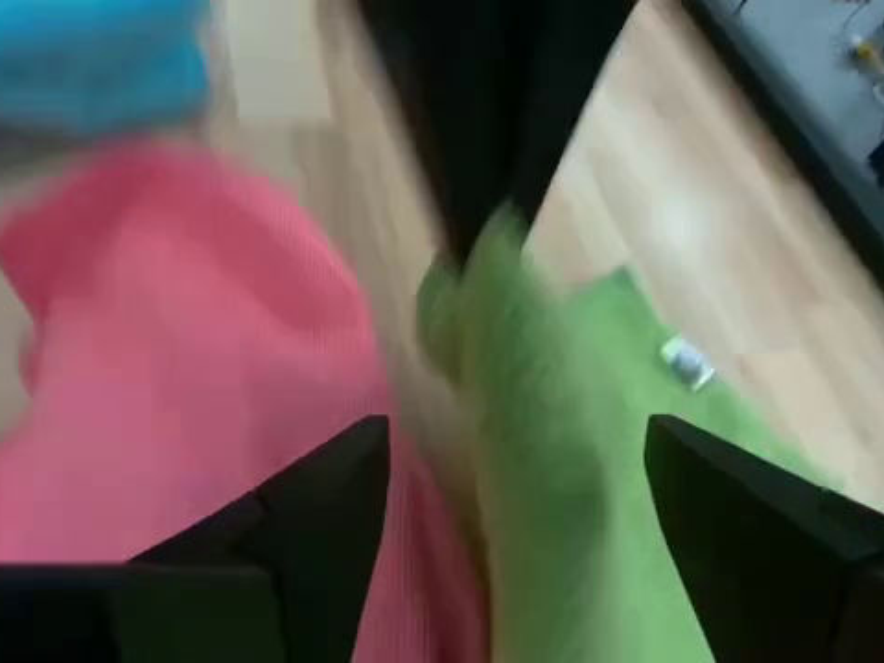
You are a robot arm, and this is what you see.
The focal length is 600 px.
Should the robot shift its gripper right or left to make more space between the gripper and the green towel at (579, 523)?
left
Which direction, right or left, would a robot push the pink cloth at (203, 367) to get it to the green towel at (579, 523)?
right
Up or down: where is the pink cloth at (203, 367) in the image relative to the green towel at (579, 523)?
up
